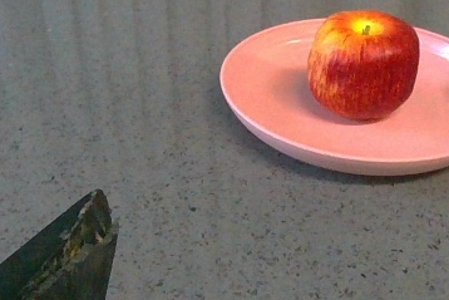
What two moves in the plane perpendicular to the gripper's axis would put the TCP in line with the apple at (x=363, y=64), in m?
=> right by 0.05, down by 0.06
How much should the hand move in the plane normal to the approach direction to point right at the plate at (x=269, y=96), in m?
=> left by 0.01, down by 0.11
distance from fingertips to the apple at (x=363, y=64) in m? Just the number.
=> 0.20
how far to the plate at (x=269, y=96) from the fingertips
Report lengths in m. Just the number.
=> 0.25
